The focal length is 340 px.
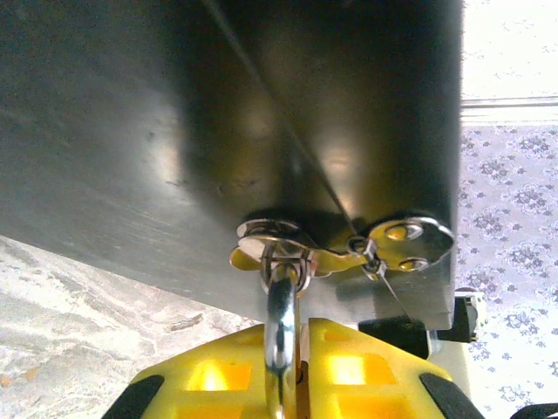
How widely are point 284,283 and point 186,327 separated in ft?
0.502

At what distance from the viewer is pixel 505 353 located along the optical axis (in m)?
0.537

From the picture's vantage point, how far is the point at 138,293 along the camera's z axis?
163 millimetres

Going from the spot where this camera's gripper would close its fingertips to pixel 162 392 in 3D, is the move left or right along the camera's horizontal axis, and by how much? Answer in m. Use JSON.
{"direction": "left", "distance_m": 0.022}

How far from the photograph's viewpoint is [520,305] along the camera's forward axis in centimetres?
55.4

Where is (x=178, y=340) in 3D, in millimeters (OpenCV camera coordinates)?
(-56, 74, 193)

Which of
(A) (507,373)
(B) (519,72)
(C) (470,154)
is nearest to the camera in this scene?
(A) (507,373)

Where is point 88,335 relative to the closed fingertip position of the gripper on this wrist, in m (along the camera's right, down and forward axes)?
(-0.081, 0.018, 0.050)

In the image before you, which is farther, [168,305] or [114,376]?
[168,305]

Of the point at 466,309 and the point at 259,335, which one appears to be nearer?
the point at 259,335

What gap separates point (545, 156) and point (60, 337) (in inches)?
30.83

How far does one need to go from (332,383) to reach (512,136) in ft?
2.557

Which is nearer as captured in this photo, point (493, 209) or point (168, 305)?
point (168, 305)

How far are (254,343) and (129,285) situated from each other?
0.105m

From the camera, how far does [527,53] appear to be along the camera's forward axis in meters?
0.568

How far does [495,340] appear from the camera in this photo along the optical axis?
1.796 ft

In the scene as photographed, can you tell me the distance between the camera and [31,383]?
0.410ft

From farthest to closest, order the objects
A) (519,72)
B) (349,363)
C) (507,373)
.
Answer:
(519,72) > (507,373) > (349,363)

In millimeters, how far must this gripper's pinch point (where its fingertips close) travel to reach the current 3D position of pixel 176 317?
115

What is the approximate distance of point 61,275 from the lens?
130 mm

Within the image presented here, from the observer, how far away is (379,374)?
2.44 inches

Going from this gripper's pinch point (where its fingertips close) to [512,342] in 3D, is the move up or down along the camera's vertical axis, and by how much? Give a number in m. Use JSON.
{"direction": "down", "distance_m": 0.177}

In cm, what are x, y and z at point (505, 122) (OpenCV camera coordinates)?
(45.6, -17.4, 67.7)

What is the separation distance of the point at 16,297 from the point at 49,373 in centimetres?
3.5

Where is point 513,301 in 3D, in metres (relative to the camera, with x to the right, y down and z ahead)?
(0.391, 0.152, 0.559)

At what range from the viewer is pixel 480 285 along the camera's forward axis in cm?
58.6
